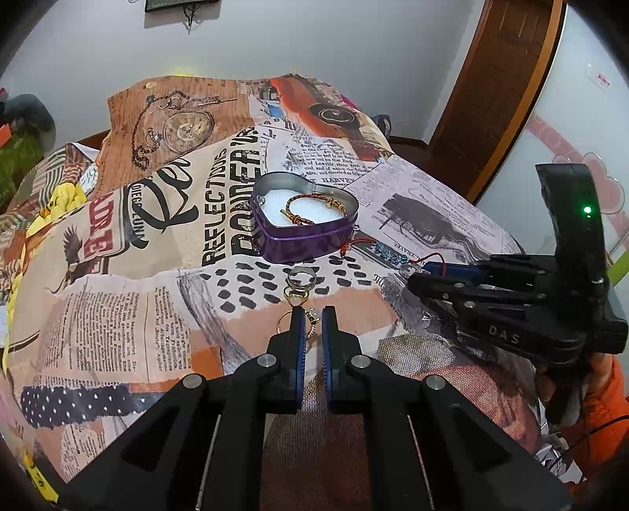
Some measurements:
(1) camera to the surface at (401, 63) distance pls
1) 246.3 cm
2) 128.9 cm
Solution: 2
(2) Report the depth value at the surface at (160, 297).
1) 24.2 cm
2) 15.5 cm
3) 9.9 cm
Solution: 2
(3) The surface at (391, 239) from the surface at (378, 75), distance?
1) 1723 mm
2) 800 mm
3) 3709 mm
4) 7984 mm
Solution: 1
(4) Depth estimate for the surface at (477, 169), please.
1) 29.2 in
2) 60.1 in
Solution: 2
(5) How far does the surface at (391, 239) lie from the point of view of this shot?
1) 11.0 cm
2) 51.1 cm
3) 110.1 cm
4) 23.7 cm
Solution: 4
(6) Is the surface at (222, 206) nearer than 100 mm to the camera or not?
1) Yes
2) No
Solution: 2
